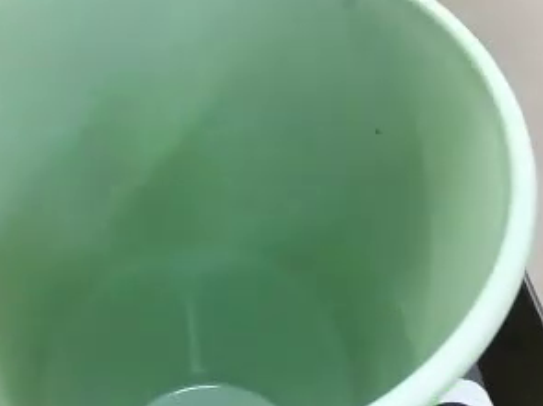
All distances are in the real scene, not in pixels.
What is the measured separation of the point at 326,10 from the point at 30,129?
59mm

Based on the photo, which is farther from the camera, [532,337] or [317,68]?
[532,337]

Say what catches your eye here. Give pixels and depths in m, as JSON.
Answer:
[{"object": "pale green cup", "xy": [164, 199], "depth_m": 0.147}]

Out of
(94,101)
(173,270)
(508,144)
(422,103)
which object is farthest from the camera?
(173,270)

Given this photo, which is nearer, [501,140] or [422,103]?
[501,140]

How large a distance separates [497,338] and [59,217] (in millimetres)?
164

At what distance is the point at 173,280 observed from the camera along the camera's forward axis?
0.535ft

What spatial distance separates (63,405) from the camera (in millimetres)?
148

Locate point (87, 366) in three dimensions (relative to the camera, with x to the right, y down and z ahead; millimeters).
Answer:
(-45, 41, 157)

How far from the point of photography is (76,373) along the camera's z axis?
154 mm

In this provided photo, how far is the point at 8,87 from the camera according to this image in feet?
0.371

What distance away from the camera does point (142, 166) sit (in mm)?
139

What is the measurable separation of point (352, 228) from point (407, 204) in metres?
0.020

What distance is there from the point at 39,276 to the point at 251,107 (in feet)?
0.186

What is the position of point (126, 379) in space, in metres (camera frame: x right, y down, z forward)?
(-0.039, 0.048, 0.173)

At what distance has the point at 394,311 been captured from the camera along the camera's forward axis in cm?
12.5

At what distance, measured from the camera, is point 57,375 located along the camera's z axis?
0.479ft

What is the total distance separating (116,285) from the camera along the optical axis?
156 millimetres
